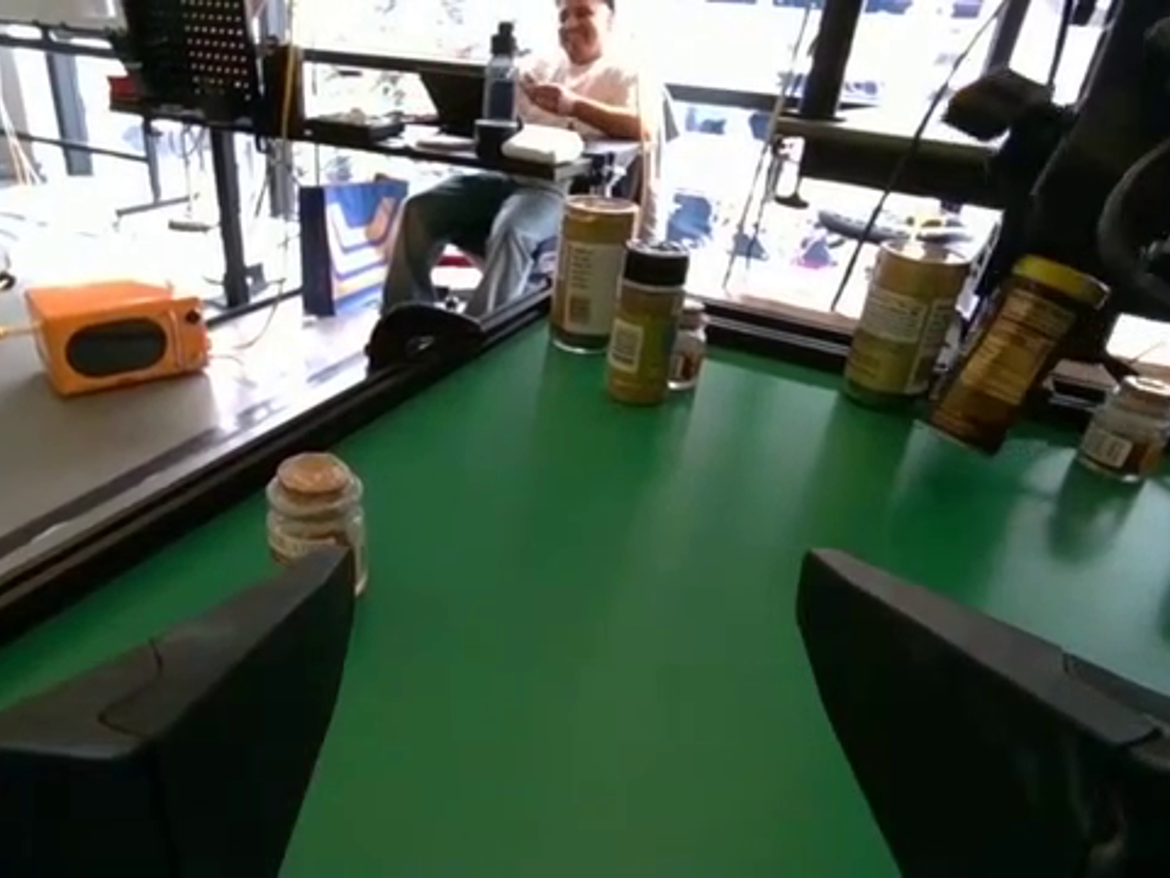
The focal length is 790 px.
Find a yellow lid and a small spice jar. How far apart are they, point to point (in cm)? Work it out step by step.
Yellow lid: pixel (1039, 269), depth ≈ 40.9 cm
Small spice jar: pixel (313, 488), depth ≈ 32.0 cm
Offset across the image ≈ 37.3 cm
Depth offset = 40.9 − 32.0 = 8.9 cm
Straight-line distance = √(offset across the image² + depth offset²) = √(37.3² + 8.9²) = 38.3 cm
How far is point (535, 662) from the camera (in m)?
0.32
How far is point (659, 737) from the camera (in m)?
0.29
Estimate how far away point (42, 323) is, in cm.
218.7
